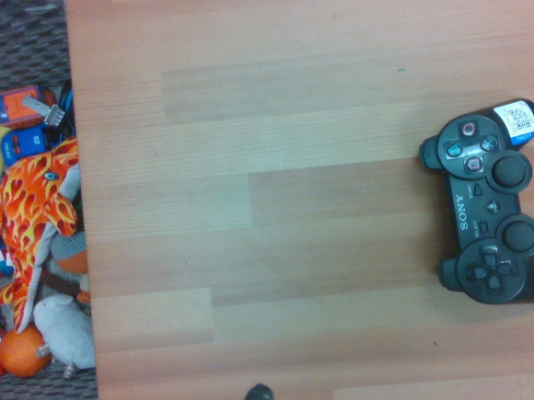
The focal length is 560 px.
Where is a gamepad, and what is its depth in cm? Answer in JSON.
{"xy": [498, 268], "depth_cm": 38.3}
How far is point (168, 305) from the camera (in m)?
0.437
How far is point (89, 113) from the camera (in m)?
0.444
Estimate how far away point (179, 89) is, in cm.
44.2
